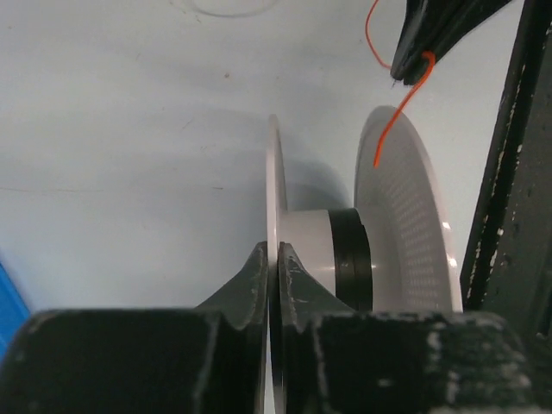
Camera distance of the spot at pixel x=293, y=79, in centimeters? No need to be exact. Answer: 31 cm
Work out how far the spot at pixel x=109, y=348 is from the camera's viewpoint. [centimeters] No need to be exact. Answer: 3 cm
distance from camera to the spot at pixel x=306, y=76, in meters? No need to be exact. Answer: 0.31 m
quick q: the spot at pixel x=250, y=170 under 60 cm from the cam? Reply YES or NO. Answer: YES
